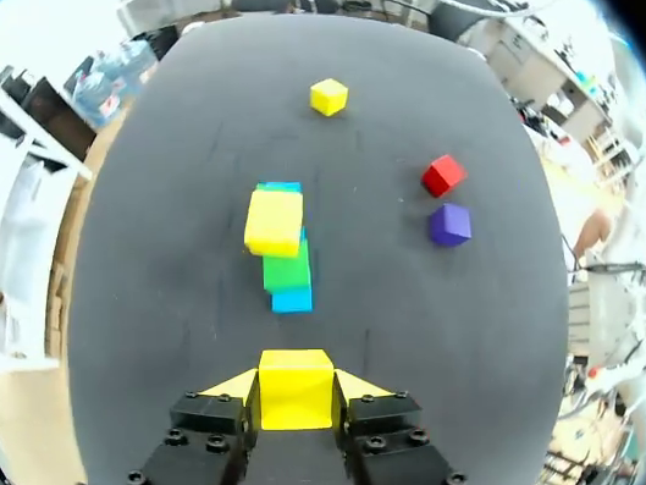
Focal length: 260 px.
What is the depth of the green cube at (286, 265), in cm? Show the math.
True span ~ 3.0 cm
Opposite edges: (263, 268), (308, 264)
Span in pixels = sqrt((308 - 263)**2 + (268 - 264)**2) = 45 px
Distance = focal length * true span / span in pixels = 260 * 3.0 / 45 = 17.3 cm
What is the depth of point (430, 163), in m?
0.25
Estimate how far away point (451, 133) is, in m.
0.26
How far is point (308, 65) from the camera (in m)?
0.28
